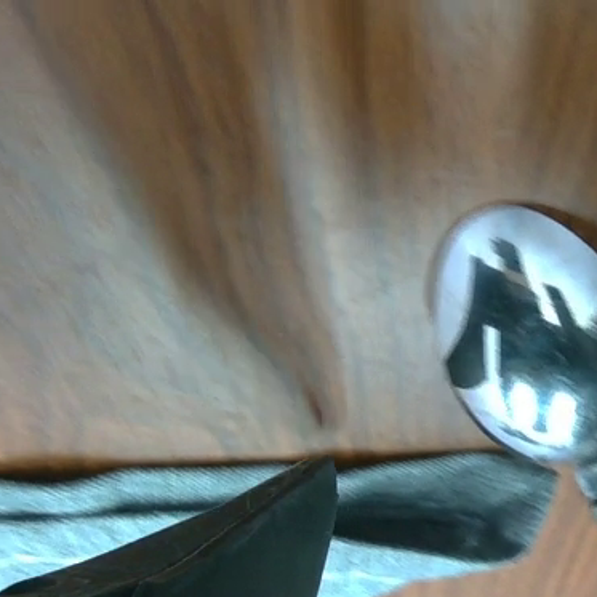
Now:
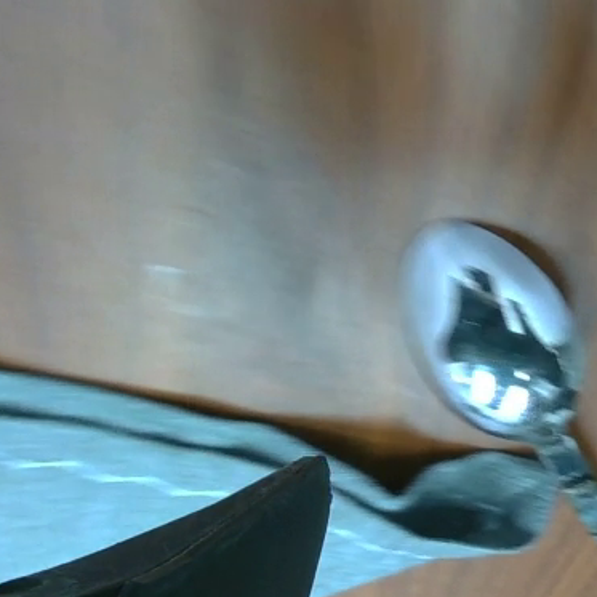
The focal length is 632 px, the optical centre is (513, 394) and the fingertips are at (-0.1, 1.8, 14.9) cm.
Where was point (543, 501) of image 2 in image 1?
[534, 510]
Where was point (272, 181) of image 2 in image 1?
out of view
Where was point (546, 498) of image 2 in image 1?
[539, 507]
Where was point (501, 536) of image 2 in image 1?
[484, 552]
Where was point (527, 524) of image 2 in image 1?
[514, 537]
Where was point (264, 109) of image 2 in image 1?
out of view
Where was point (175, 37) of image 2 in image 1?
out of view
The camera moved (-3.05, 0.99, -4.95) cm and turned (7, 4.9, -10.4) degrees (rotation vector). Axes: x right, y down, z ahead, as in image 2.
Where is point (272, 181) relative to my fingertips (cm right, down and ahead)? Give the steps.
Match in image 1: out of view, so can't triangulate
Depth by eye: about 14.1 cm
Right of the camera = (x - centre x) * depth / focal length = (272 - 513) * 14.1 / 632 = -5.4 cm
Down from the camera = (y - centre y) * depth / focal length = (181 - 394) * 14.1 / 632 = -4.8 cm
From the fingertips = (right, down, depth) - fingertips = (-5.4, -4.8, 14.1) - (-0.1, 1.8, 14.9) = (-5.3, -6.6, -0.8) cm
If I closed now, would that point be between the fingertips? no
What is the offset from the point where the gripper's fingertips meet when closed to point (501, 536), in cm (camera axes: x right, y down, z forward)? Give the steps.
Match in image 1: (484, 552)
Lens distortion: small
Without the rotation = (484, 552) rotated by (-7, -4.9, 10.4) degrees = (391, 625)
Parallax in x = 391 - 501 = -110 px
Pixels from centre = 391 - 513 = -122 px
Depth = (focal length * move right - pixels from centre * move ahead) / parallax = (632 * (-3.05) - (-122) * (-4.95)) / (-110) = (-1927.6 - 603.9) / (-110) = -2531.5 / (-110) = 23.0 cm
Right of the camera = (x - centre x) * depth / focal length = (501 - 513) * 23.0 / 632 = -0.4 cm
Down from the camera = (y - centre y) * depth / focal length = (536 - 394) * 23.0 / 632 = 5.2 cm
From the fingertips = (right, down, depth) - fingertips = (-0.4, 5.2, 23.0) - (-0.1, 1.8, 14.9) = (-0.3, 3.4, 8.1) cm
If I closed now, would that point be between the fingertips? no
